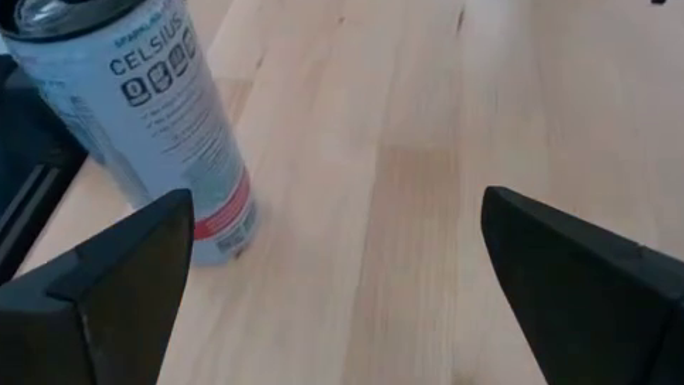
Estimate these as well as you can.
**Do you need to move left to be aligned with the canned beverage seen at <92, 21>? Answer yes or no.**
Yes

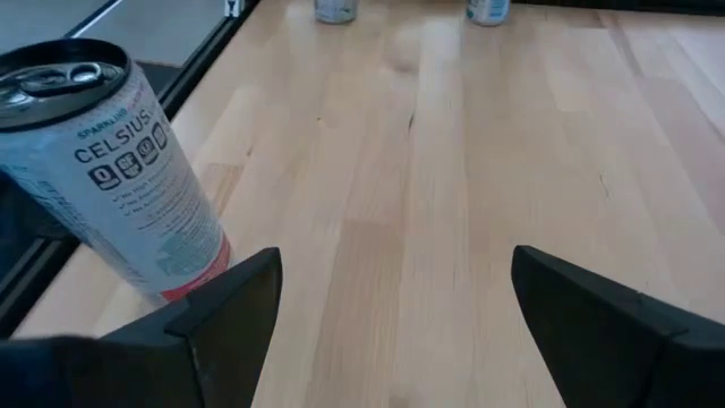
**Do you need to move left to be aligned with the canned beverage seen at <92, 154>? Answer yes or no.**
Yes

